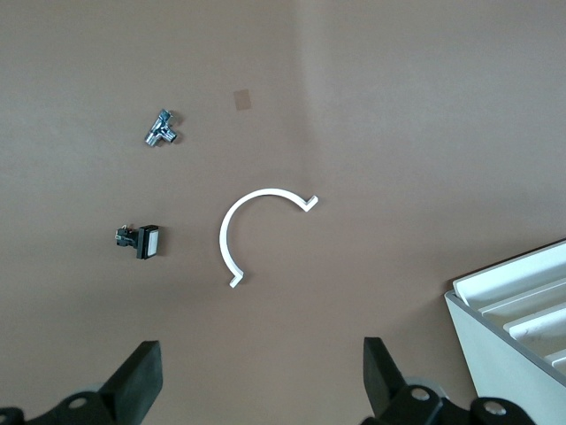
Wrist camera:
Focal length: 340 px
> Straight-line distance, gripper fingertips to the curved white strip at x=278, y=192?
39.6 centimeters
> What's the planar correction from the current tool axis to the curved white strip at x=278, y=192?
0.3 centimeters to the left, 6.6 centimeters up
